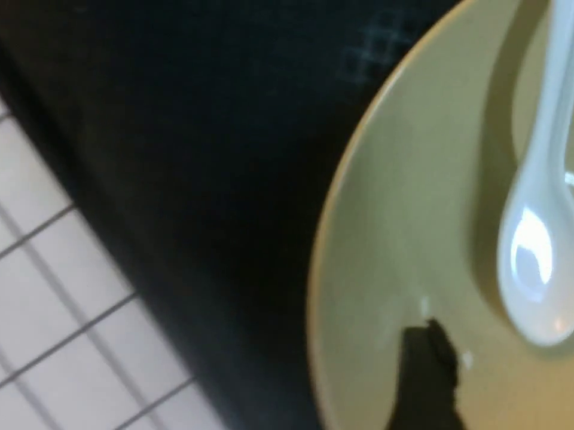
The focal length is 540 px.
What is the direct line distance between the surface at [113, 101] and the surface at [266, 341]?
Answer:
4.9 inches
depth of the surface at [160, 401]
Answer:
9.9 inches
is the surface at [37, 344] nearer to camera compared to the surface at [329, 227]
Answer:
No
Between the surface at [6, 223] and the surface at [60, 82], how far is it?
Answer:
2.5 inches
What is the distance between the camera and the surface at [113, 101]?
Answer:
9.4 inches
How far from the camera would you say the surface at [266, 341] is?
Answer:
9.7 inches
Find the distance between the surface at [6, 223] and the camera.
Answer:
9.6 inches
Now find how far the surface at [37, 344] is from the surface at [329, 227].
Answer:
5.9 inches
